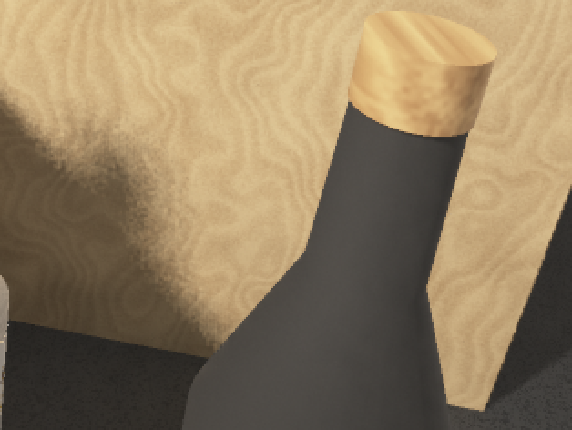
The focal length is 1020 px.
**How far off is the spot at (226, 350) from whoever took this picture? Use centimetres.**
Roughly 27.3 centimeters.

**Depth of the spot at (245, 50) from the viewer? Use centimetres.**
Roughly 49.3 centimeters.

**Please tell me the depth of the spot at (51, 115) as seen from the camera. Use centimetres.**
Roughly 51.6 centimeters.

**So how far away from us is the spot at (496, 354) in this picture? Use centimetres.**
Roughly 57.7 centimeters.

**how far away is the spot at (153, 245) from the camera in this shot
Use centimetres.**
Roughly 55.2 centimeters.

